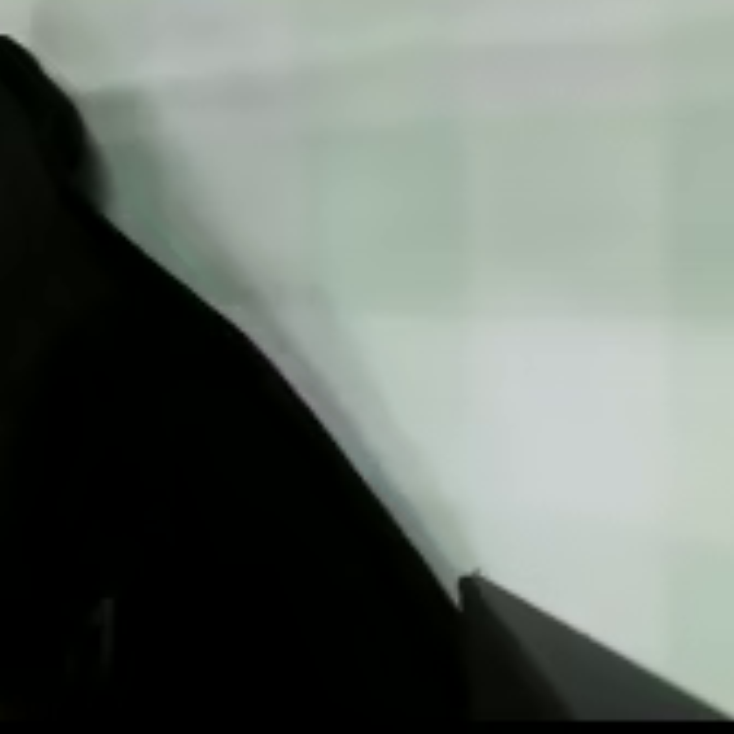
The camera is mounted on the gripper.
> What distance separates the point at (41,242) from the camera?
Maybe 9.6 in.
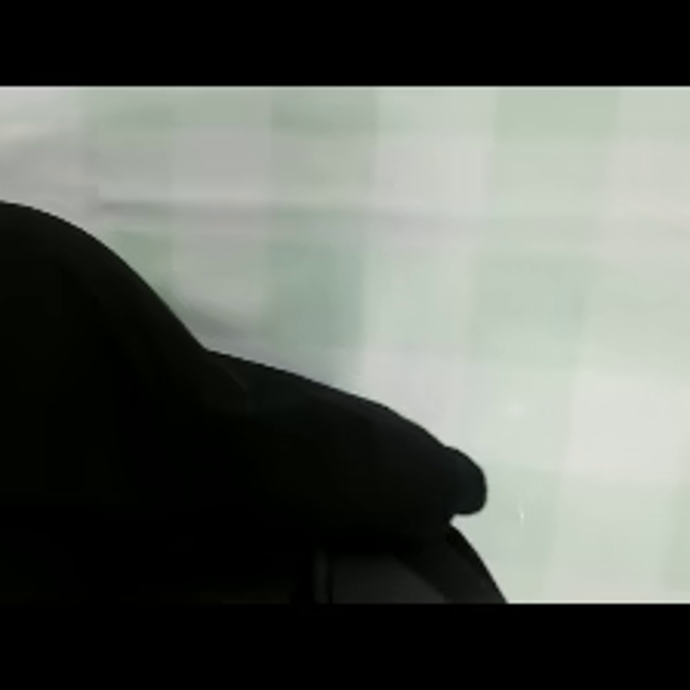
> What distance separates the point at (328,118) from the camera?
Maybe 10.4 in.
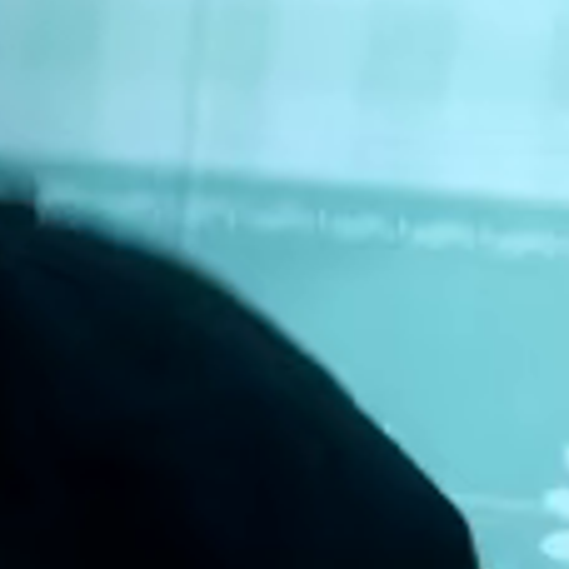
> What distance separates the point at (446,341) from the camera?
Maybe 20.0 in.
